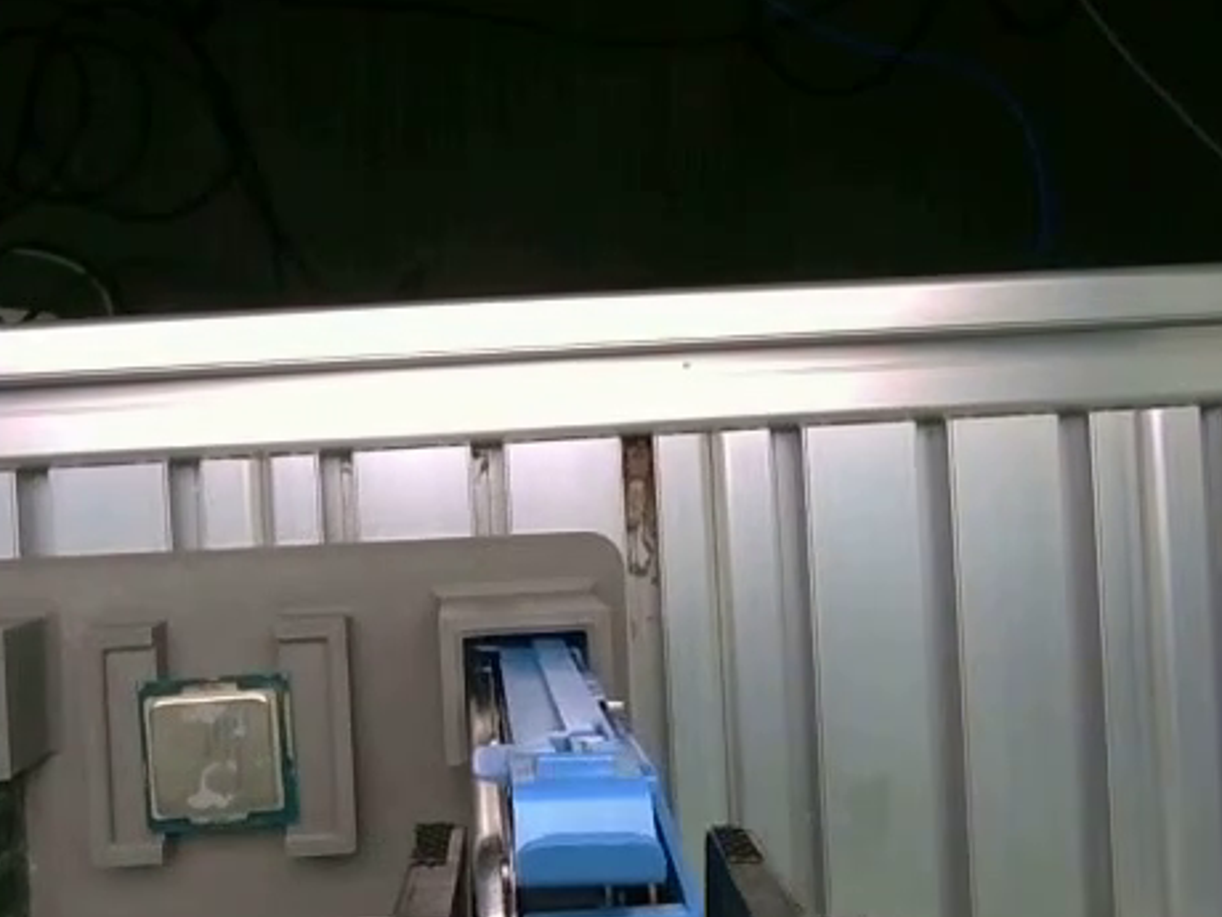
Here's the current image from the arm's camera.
camera fixed. does the grey holder tray near (378, 604) move left or right to get centred horizontally?
right
Given a 3 inches finger opening, is the processor chip narrow enough?
yes
To sit in the horizontal centre of the image, should the processor chip move right or left?
right
quick one: in the image, would the grey holder tray near (378, 604) go down or up to get to the processor chip?
down
